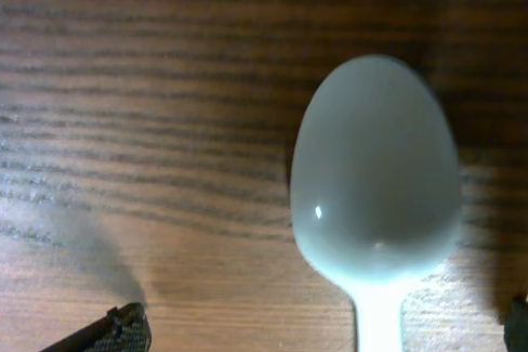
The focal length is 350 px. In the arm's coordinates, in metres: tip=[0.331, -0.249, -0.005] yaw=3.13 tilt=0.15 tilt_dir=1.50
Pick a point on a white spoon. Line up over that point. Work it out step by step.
White spoon: pixel (377, 207)
Spot straight below the gripper: (316, 313)
Gap right in the image ≈ 0.012 m
Gap up in the image ≈ 0.043 m
Image right, in the arm's axes = (cos(yaw), sin(yaw)) = (cos(3.13), sin(3.13)) = (-1.000, 0.012)
Image up, in the arm's axes = (-sin(yaw), cos(yaw)) = (-0.012, -1.000)
Move = gap right × image right + gap up × image up = 0.012 × (-1.000, 0.012) + 0.043 × (-0.012, -1.000) = (-0.013, -0.043) m
Goal = tip + move = (0.331, -0.249) + (-0.013, -0.043) = (0.318, -0.292) m
Distance to move = √((-0.013)² + (-0.043)²) = 0.045 m
Lined up to begin with (within 0.02 m)? 0.045 ≥ 0.02, so no
